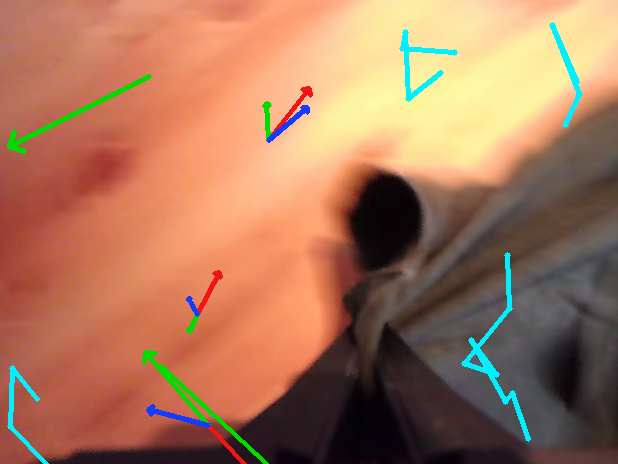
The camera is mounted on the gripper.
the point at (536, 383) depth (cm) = 26.4
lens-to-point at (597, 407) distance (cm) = 26.0
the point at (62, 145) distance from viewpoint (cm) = 42.3
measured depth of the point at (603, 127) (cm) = 30.1
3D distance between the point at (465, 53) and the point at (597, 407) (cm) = 22.1
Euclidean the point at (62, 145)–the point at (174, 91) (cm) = 9.2
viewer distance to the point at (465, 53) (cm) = 35.1
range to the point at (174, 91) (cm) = 40.8
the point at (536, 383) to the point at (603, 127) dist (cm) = 14.7
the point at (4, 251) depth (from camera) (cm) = 41.4
